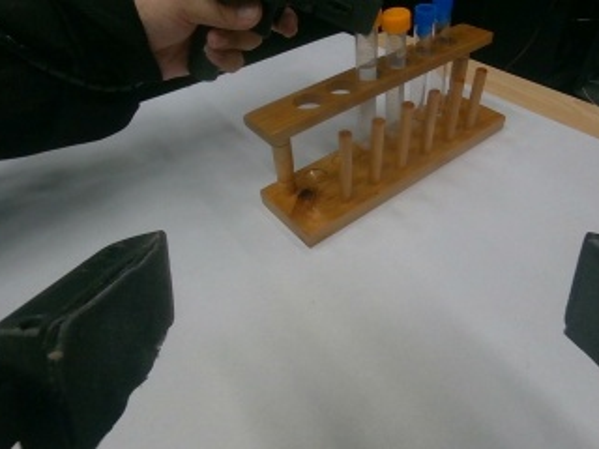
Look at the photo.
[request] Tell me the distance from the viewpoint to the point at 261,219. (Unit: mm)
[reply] 333 mm
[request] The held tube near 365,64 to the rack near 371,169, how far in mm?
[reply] 78 mm
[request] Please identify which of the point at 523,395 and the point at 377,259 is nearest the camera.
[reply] The point at 523,395
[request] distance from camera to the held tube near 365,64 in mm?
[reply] 298 mm
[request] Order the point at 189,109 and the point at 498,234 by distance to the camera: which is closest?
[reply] The point at 498,234
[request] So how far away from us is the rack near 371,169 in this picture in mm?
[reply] 316 mm
